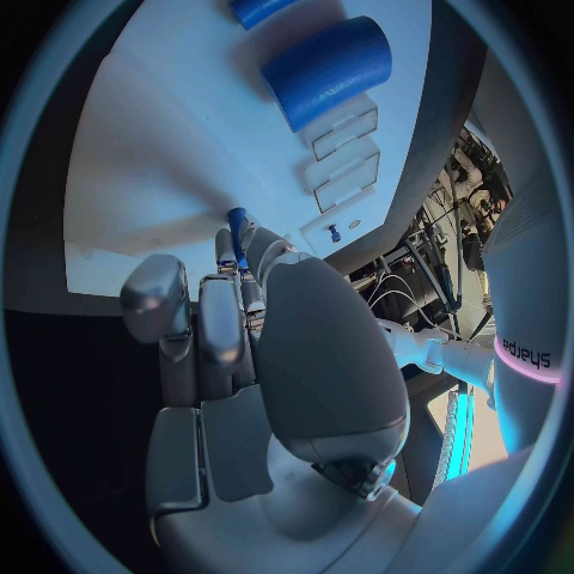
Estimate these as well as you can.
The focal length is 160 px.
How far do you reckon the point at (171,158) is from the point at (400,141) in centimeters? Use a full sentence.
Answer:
Measured in 3D, the distance from the point at (171,158) to the point at (400,141) is 21.7 centimeters.
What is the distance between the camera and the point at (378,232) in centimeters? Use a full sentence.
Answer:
The camera sees the point at (378,232) at a depth of 36.0 centimeters.
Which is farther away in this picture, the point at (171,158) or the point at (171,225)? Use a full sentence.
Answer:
From the camera's viewpoint, the farther of the point at (171,158) and the point at (171,225) is the point at (171,225).
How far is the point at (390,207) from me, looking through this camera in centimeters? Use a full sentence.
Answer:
Relative to the camera, the point at (390,207) sits at a depth of 26.0 centimeters.
